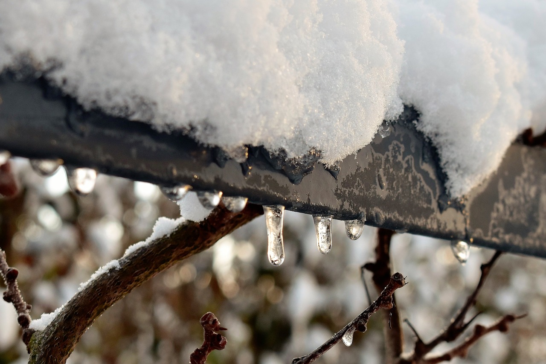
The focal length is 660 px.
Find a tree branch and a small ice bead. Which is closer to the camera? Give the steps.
Tree branch: pixel (130, 280), depth ≈ 30.7 cm
Small ice bead: pixel (274, 233), depth ≈ 26.4 cm
Compare the depths: 26.4 < 30.7
Answer: small ice bead
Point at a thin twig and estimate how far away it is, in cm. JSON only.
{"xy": [358, 319], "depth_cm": 29.1}
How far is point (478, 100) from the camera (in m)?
0.300
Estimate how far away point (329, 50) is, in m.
0.253
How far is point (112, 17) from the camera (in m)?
0.209
